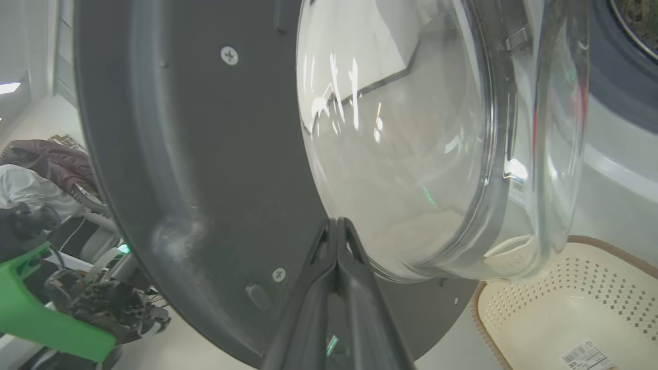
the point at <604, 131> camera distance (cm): 31
